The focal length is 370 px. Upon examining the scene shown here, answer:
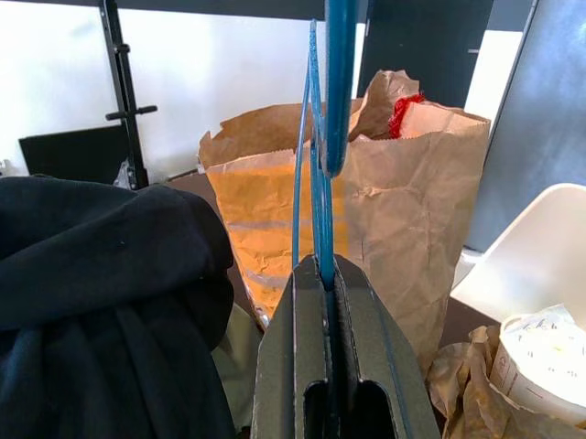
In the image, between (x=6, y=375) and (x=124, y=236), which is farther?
(x=124, y=236)

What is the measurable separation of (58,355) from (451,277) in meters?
0.279

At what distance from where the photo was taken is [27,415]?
0.194 metres

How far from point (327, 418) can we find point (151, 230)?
26.2 cm

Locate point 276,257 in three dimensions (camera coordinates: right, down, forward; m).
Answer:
(-0.010, 0.028, 0.233)

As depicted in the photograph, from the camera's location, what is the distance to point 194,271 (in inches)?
12.17

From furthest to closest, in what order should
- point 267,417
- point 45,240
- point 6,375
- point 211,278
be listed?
point 211,278
point 45,240
point 6,375
point 267,417

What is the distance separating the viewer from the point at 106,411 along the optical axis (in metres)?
0.218

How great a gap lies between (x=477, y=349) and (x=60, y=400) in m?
0.294

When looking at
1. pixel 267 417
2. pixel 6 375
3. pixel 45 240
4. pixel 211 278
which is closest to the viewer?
pixel 267 417

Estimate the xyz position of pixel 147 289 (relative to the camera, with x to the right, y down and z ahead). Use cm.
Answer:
(-11.5, 6.1, 28.8)

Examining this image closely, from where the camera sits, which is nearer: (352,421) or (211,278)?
(352,421)

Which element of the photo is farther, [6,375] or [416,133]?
[416,133]

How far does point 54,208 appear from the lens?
0.286 metres

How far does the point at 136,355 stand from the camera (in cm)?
25.2

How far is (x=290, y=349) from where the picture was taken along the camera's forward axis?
2.79 inches

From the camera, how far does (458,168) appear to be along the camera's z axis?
248mm

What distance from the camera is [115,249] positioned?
283 mm

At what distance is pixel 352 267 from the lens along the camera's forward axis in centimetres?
9.3

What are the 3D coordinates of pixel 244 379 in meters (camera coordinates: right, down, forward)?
(-0.046, 0.157, 0.342)

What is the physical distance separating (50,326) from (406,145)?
0.841 feet

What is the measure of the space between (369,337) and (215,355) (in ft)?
0.967

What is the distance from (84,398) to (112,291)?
7.8 cm
